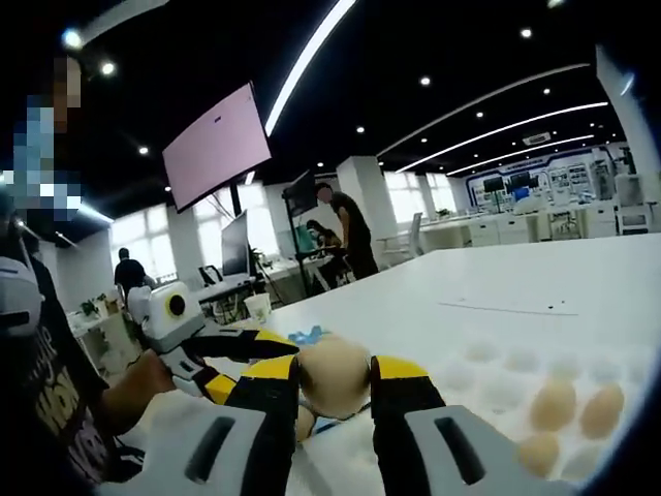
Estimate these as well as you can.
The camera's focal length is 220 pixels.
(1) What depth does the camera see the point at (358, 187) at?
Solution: Roughly 426.2 centimetres
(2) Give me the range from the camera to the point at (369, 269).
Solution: Roughly 223.9 centimetres
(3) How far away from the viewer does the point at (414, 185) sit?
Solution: Roughly 564.9 centimetres
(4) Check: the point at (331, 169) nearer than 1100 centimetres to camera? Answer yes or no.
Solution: Yes
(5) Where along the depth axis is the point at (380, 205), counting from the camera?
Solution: Roughly 446.8 centimetres
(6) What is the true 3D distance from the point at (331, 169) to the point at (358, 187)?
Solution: Roughly 117.4 centimetres
